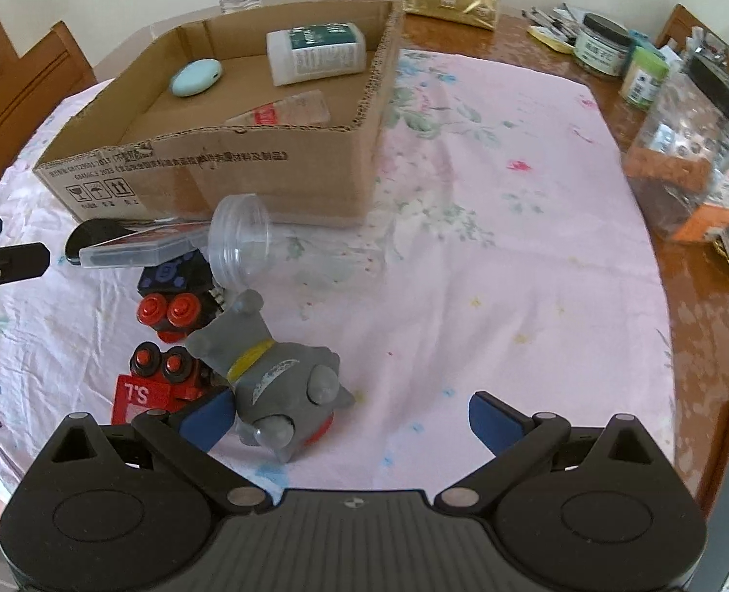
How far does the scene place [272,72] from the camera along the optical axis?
0.261 meters

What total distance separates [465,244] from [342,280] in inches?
3.09

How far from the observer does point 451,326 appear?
0.191 m

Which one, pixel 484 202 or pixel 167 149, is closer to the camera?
pixel 167 149

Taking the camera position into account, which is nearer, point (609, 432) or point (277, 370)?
point (609, 432)

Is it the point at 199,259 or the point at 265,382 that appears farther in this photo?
the point at 199,259

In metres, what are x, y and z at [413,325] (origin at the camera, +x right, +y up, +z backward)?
(0.026, -0.016, -0.192)

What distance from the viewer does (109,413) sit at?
0.171 meters

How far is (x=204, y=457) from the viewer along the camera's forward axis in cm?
6.6

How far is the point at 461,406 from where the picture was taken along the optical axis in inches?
6.74

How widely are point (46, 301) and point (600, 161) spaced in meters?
0.481

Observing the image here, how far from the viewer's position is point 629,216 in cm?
22.5

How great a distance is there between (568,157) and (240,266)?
26.7 centimetres

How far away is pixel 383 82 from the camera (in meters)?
0.202

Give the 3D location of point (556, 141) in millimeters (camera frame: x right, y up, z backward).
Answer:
(168, 135, -262)

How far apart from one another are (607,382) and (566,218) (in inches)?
4.57

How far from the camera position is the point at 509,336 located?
18.7cm

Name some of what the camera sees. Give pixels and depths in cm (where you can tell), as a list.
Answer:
- clear canister (692, 150)
- clear cup (242, 239)
- grey toy (274, 370): 12.6 cm
